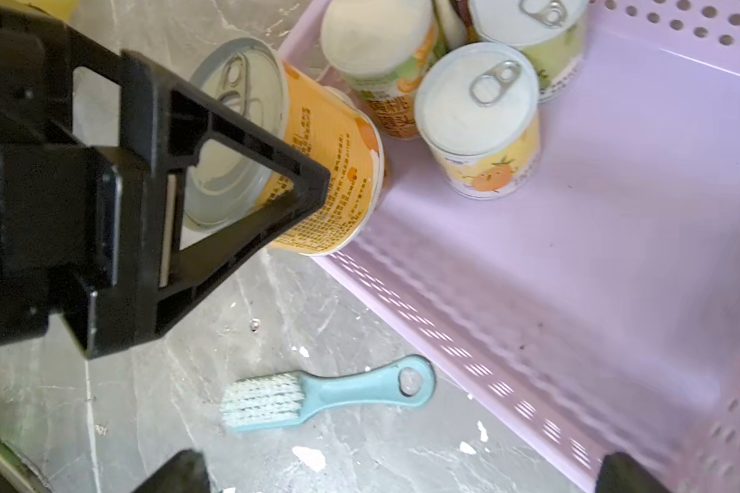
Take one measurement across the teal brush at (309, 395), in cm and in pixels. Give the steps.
Actual size ≈ 15.9 cm
Opposite edges: (220, 409), (434, 377)
Size in the image = √((434 - 220)² + (409 - 377)²) = 216 px
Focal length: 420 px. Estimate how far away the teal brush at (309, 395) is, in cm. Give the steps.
Depth = focal length · actual size / size in the image = 420 · 15.9 / 216 = 30.9 cm
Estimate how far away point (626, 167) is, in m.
0.276
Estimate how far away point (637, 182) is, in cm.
27.1
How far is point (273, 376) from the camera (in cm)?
30.3
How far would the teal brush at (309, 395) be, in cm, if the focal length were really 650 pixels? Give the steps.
Depth = focal length · actual size / size in the image = 650 · 15.9 / 216 = 47.8 cm
